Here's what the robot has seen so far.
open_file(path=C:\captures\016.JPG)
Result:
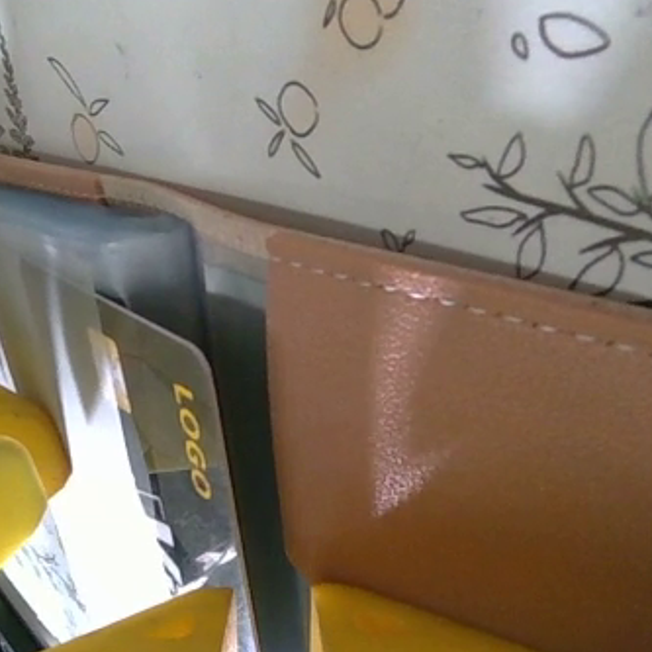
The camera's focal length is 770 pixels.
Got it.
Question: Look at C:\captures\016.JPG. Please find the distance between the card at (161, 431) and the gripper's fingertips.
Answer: 3 centimeters.

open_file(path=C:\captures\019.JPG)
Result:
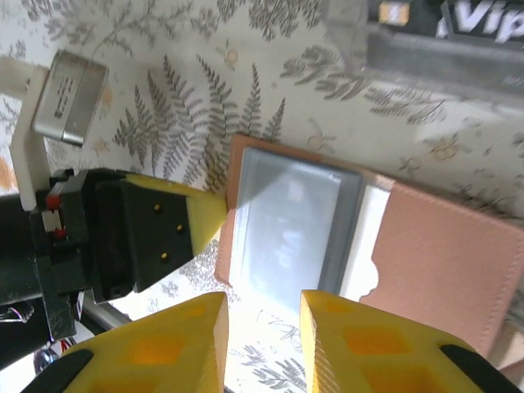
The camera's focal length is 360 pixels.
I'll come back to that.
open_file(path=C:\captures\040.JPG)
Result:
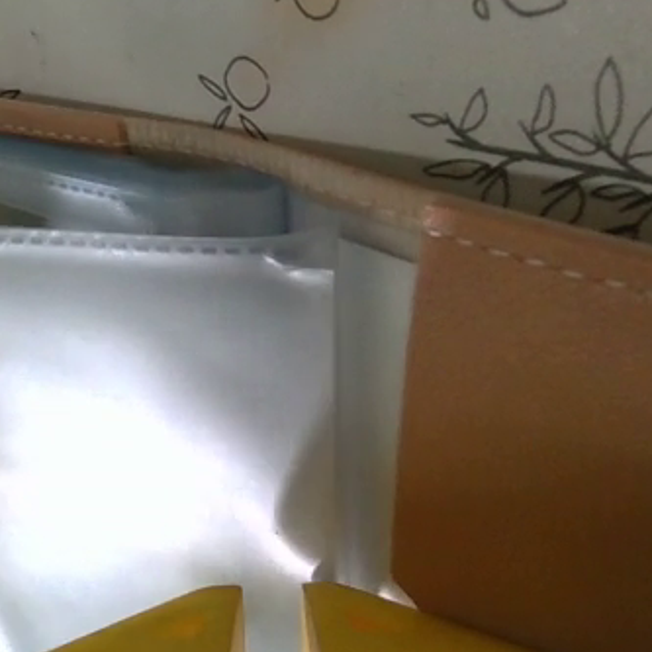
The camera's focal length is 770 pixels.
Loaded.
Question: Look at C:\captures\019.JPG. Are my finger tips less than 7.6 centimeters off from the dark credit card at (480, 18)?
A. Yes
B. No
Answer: B

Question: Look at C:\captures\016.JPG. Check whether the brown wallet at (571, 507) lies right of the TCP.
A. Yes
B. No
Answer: A

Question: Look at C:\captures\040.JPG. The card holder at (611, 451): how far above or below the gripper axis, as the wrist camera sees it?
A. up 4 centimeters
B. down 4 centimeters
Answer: A

